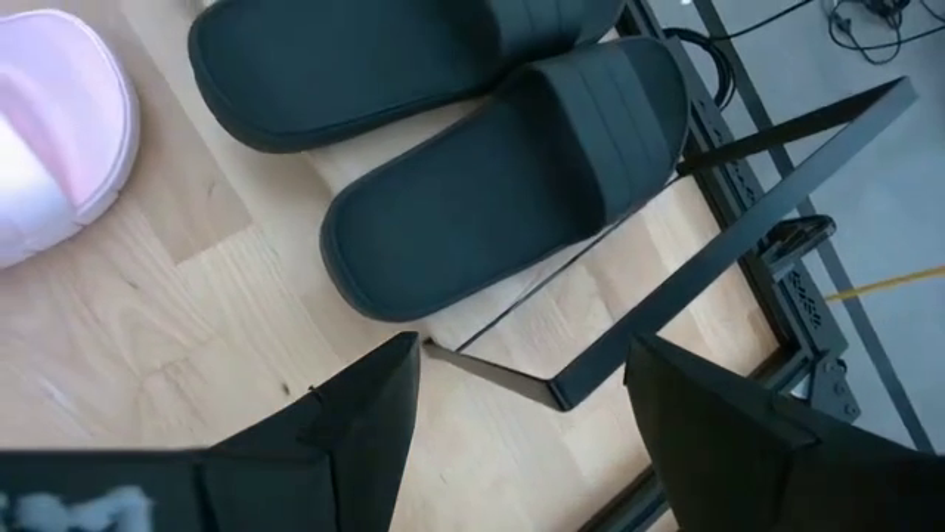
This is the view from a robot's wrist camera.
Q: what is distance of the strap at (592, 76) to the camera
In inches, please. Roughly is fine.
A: 9
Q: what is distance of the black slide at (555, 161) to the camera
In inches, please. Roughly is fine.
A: 10
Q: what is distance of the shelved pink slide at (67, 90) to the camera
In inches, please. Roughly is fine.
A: 9
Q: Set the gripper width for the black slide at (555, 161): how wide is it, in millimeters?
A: 84
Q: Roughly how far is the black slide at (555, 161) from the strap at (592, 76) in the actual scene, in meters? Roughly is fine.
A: 0.05
